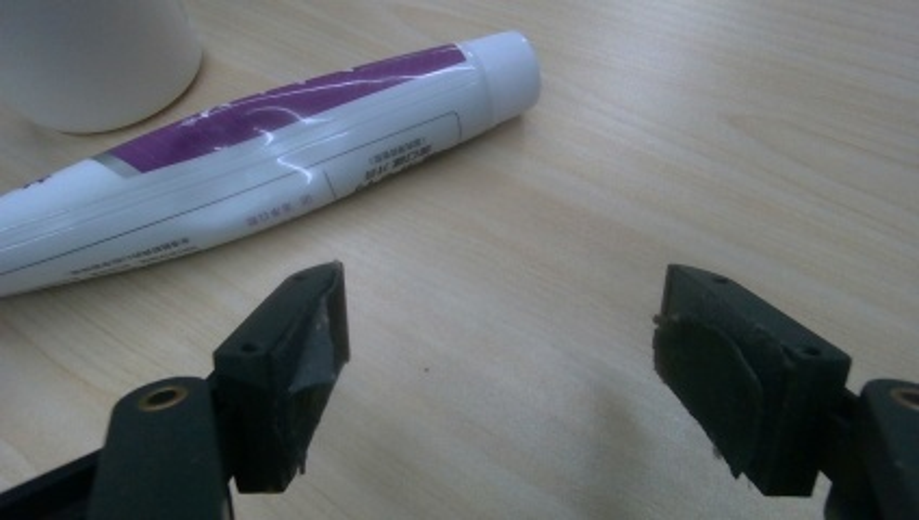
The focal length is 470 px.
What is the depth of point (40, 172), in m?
0.17
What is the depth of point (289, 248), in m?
0.15
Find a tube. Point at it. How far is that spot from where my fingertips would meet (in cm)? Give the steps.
Where the fingertips would meet: at (496, 287), depth ≈ 11.2 cm
Tube: at (259, 159), depth ≈ 13.4 cm
Forward = object depth − fingertip depth = 13.4 − 11.2 = 2.2 cm
Right of the fingertips ≈ -6.6 cm
Down from the fingertips ≈ -3.5 cm
Straight-line distance = √(forward² + right² + down²) = √(2.2² + (-6.6)² + (-3.5)²) = 7.8 cm
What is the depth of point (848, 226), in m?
0.15
